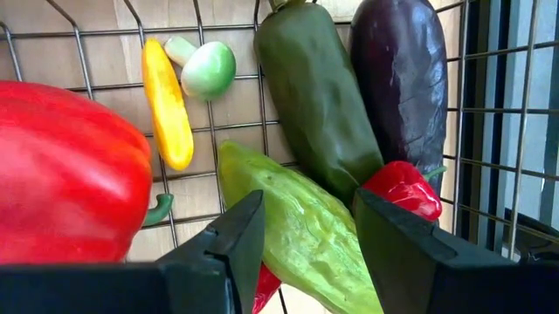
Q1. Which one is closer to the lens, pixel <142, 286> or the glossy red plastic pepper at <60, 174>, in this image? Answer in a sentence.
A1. Depth-wise, of pixel <142, 286> and the glossy red plastic pepper at <60, 174>, the nearer is pixel <142, 286>.

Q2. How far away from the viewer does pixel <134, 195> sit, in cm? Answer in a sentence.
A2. Along the camera's viewing axis, pixel <134, 195> is 9.9 centimetres out.

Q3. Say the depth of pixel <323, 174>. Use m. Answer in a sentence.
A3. Seen from the camera, pixel <323, 174> lies at a depth of 0.144 metres.

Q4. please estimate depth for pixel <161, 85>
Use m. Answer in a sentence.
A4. The depth of pixel <161, 85> is 0.136 metres.

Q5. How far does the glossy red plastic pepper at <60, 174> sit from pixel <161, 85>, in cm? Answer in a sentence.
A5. The distance of pixel <161, 85> from the glossy red plastic pepper at <60, 174> is about 6.5 centimetres.

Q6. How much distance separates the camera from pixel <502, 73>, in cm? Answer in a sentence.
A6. Relative to the camera, pixel <502, 73> sits at a depth of 16.4 centimetres.

